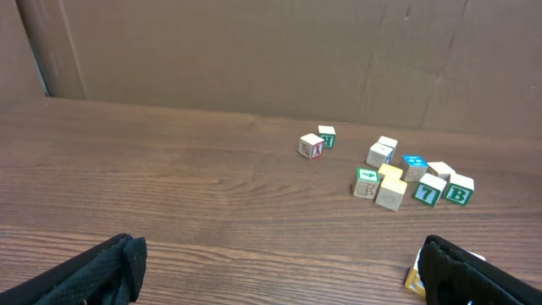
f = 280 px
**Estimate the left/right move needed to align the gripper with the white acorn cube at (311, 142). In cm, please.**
right: 6.5 cm

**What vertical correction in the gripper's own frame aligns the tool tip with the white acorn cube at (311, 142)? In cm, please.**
down: 11.4 cm

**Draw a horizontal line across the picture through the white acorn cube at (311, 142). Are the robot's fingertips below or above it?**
below

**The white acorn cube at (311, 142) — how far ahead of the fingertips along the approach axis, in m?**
roughly 0.350 m

